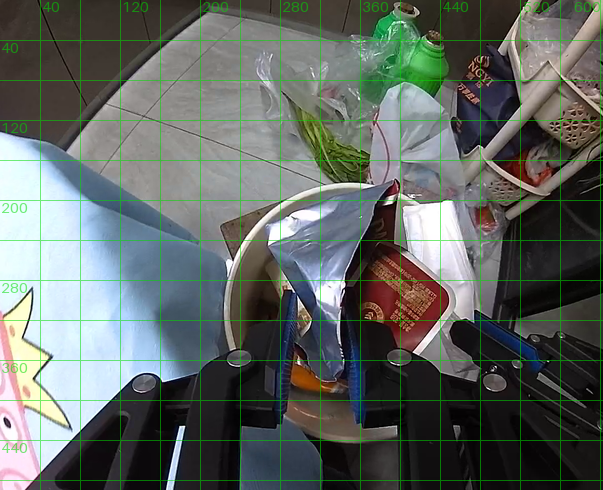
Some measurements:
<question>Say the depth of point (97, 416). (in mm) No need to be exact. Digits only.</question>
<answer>55</answer>
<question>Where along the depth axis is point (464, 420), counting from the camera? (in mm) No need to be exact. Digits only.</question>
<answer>63</answer>
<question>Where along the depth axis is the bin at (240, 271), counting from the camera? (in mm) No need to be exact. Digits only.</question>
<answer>219</answer>
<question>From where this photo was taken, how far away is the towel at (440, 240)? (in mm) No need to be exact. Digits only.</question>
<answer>179</answer>
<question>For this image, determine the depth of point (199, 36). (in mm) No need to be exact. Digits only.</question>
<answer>963</answer>
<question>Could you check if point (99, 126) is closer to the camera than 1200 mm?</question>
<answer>yes</answer>
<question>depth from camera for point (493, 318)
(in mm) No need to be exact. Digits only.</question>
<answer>692</answer>
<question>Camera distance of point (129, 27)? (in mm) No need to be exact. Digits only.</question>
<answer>717</answer>
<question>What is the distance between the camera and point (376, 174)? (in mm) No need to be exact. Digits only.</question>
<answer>668</answer>
